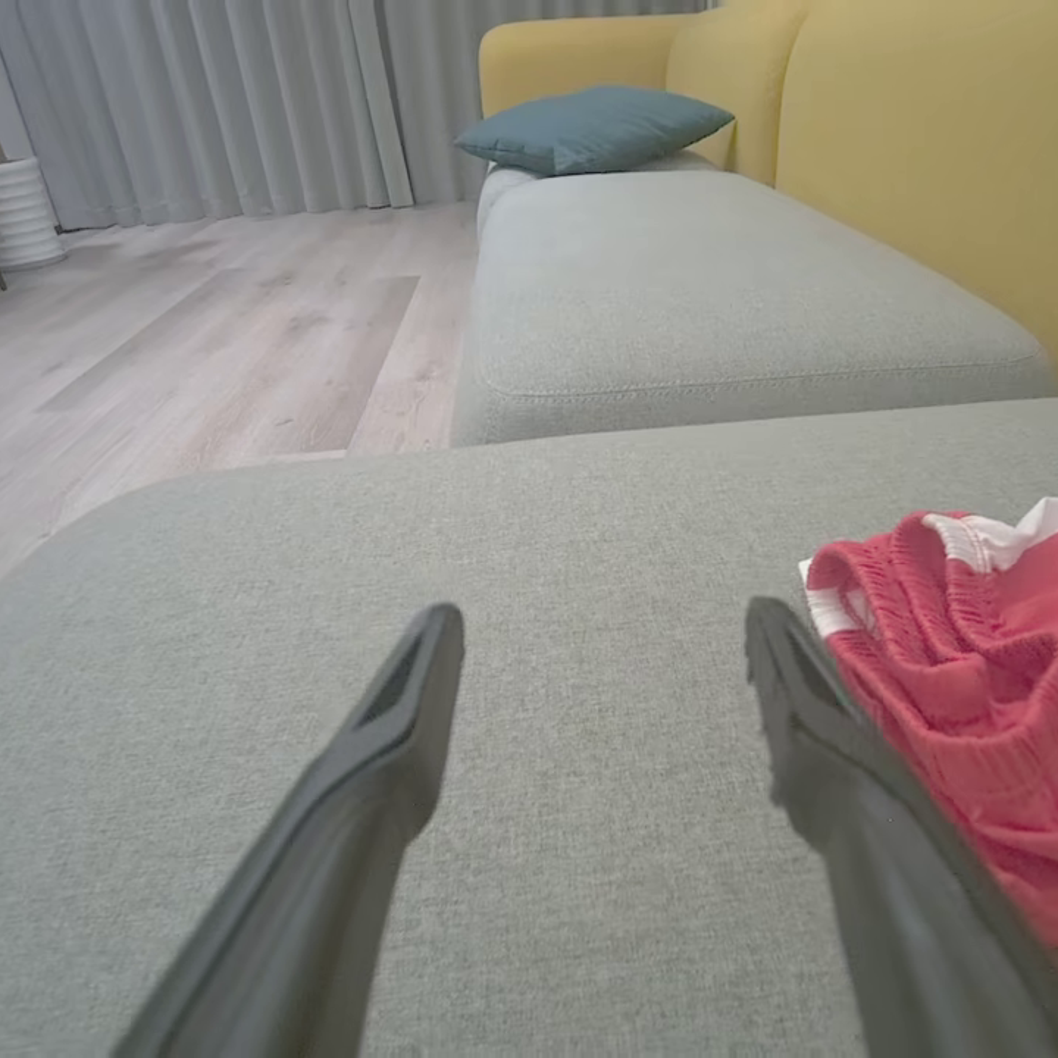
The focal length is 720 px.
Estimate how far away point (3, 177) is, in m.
2.474
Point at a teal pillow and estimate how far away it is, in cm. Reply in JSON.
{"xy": [597, 130], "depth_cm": 151.2}
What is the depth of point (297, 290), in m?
2.207
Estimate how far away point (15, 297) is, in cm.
230.2
